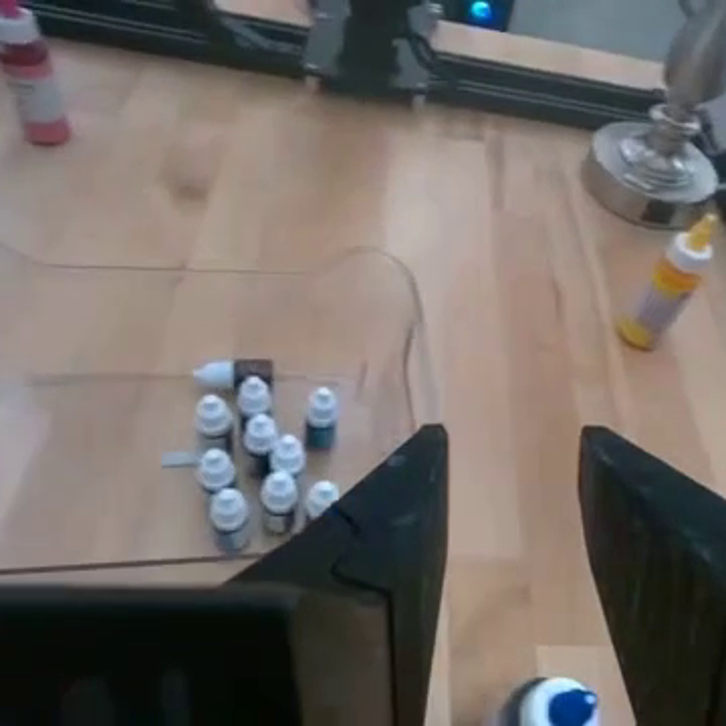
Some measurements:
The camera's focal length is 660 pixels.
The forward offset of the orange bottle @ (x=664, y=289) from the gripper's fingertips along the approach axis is 36.3 cm.
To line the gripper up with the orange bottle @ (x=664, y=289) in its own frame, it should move 13.9 cm to the right and 5.9 cm down.
